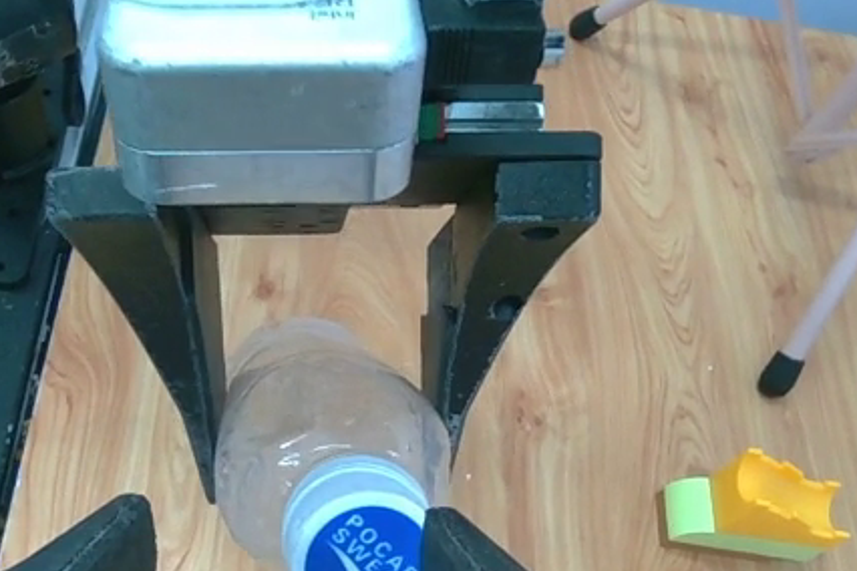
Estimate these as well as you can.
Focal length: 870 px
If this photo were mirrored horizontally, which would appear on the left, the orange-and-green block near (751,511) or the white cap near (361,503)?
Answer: The orange-and-green block.
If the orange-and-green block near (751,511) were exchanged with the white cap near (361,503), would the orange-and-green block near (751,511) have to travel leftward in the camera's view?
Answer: Yes.
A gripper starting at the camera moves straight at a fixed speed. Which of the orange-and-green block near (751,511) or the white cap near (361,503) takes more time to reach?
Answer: The orange-and-green block.
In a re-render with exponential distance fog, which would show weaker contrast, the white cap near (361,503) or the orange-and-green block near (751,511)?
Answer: The orange-and-green block.
